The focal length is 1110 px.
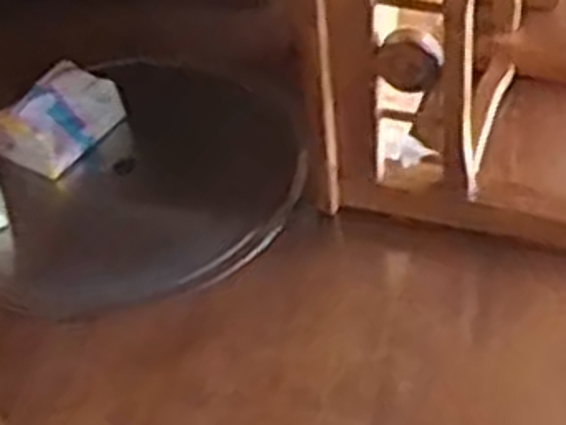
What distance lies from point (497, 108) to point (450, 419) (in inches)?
15.53

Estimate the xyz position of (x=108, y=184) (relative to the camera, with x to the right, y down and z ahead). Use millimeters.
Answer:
(-189, -31, 1225)

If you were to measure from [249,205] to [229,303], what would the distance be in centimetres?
21.0

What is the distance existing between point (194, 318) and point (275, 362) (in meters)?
0.10

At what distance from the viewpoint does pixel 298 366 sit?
98.9 cm

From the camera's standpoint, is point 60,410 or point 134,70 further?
point 134,70

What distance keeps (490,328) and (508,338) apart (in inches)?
0.80

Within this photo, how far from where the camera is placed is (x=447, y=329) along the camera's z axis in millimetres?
1016

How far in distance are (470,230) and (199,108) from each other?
14.61 inches

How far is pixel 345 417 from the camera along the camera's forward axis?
94.2 cm

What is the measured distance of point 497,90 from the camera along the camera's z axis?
3.916 ft

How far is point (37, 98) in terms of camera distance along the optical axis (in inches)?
46.91

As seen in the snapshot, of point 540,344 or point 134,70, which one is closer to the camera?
point 540,344

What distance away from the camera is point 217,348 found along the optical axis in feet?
3.35

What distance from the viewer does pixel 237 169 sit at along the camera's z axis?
1264mm

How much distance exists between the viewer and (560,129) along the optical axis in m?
1.21

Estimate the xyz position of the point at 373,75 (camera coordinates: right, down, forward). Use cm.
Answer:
(8.2, -12.5, 100.6)

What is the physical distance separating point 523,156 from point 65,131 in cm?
50.2

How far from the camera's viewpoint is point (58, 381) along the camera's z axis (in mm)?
1029

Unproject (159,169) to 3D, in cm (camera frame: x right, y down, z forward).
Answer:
(-14.0, -4.9, 127.7)
